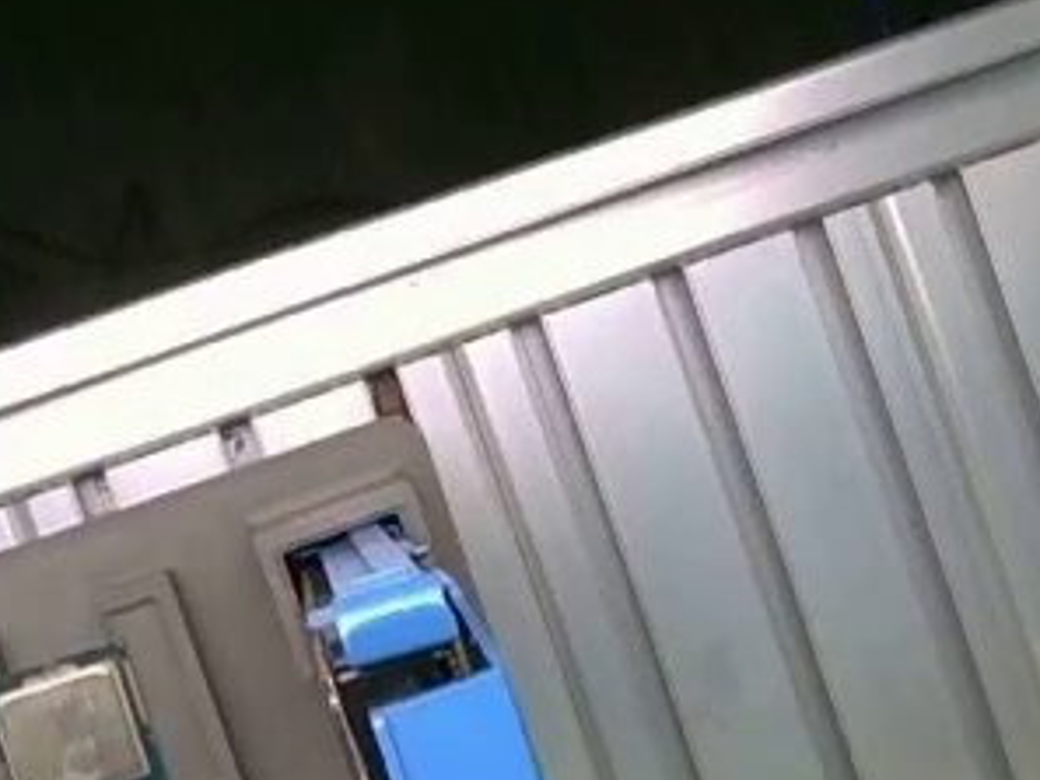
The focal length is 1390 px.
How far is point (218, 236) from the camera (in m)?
1.193
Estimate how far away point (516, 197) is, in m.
0.361
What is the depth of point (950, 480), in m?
0.366
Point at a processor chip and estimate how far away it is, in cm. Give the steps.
Location: (71, 729)
Opposite edges: (6, 758), (139, 716)
Apparent size = sqrt((139 - 6)^2 + (758 - 716)^2) = 139 px
Physical size ≈ 3.4 cm
Depth = focal length * physical size / apparent size = 1390 * 3.4 / 139 = 34.0 cm
